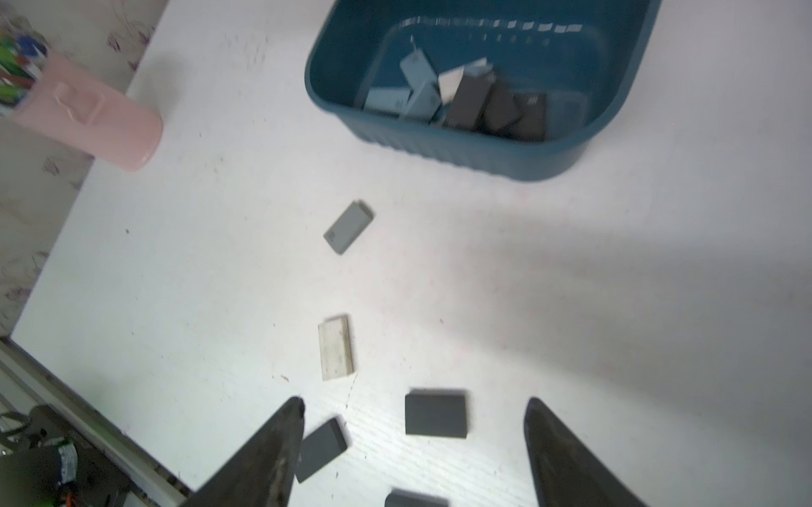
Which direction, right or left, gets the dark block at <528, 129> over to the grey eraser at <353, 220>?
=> left
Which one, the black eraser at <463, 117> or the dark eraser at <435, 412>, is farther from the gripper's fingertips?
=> black eraser
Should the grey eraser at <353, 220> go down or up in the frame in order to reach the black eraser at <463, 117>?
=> up
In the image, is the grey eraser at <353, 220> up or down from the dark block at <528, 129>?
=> down
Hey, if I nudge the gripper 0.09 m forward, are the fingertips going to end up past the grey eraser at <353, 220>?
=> No.
